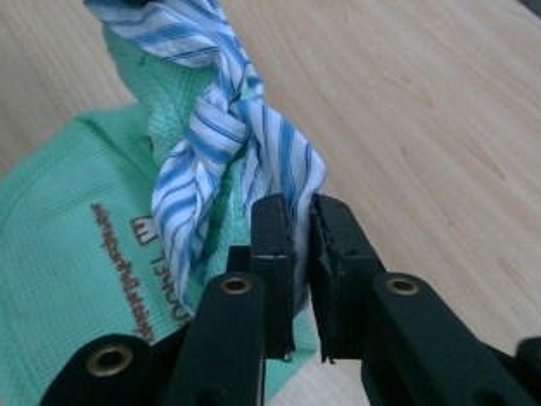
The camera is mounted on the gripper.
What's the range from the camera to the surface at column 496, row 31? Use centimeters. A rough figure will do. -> 33 centimeters
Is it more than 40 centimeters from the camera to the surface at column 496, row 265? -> No
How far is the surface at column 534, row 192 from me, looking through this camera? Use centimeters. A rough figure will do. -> 26 centimeters
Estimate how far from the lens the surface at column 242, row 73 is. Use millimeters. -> 104 millimeters
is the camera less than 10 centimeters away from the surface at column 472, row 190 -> No
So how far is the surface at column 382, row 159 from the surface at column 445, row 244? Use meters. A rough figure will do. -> 0.07 meters
